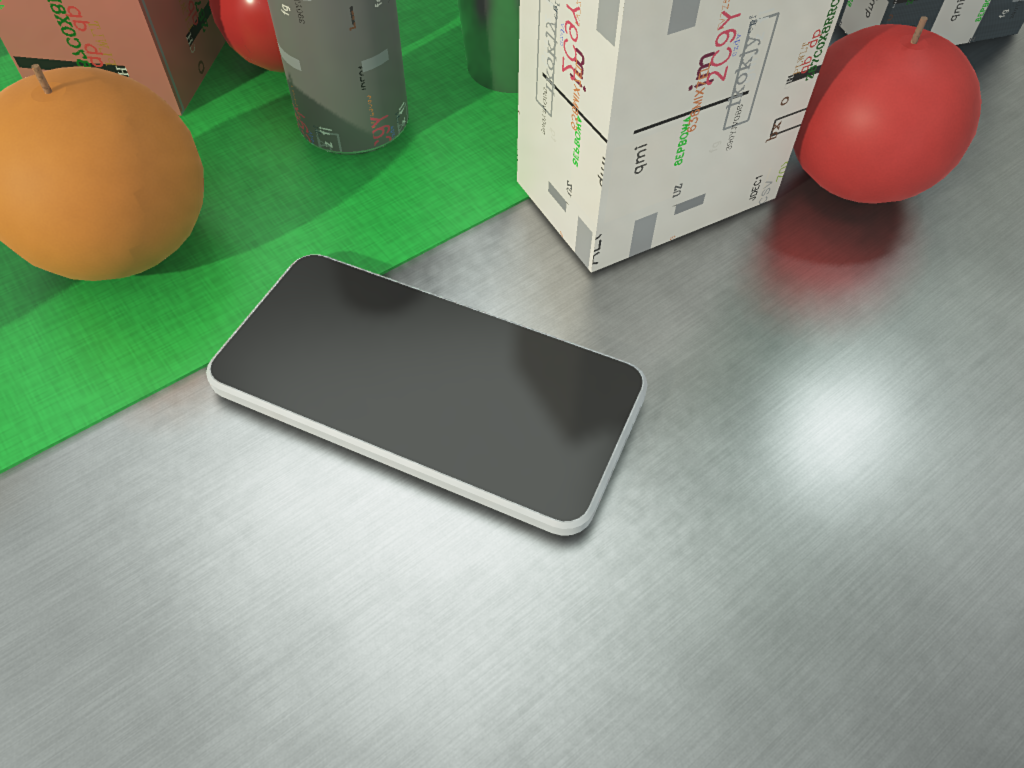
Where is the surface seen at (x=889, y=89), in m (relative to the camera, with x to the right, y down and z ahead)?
(0.147, -0.114, 0.319)

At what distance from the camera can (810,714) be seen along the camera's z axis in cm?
24.3

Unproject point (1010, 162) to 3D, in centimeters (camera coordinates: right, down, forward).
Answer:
(23.6, -10.5, 38.9)

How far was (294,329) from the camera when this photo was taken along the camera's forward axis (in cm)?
31.4

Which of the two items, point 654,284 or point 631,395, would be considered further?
point 654,284

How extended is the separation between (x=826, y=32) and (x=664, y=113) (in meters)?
0.07

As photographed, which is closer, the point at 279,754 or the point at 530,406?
the point at 279,754

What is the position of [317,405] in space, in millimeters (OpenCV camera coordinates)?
(-70, 8, 294)

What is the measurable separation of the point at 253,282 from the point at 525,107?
13.3 centimetres

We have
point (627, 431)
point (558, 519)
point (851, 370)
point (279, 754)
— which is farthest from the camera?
point (851, 370)

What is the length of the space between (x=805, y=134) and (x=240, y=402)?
254mm

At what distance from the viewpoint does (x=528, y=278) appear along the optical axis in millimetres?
344

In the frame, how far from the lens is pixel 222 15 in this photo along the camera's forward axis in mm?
387

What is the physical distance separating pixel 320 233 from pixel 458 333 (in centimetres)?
8.9

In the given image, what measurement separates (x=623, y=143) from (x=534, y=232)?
0.07m

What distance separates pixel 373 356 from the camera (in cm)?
30.7

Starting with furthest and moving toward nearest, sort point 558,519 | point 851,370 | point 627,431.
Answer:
1. point 851,370
2. point 627,431
3. point 558,519

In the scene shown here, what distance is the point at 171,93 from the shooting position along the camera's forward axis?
1.287 feet

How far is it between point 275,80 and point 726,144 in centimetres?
23.6

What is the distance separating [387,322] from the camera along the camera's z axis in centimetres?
31.7

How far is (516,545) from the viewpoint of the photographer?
27.3 cm

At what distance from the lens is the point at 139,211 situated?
298mm
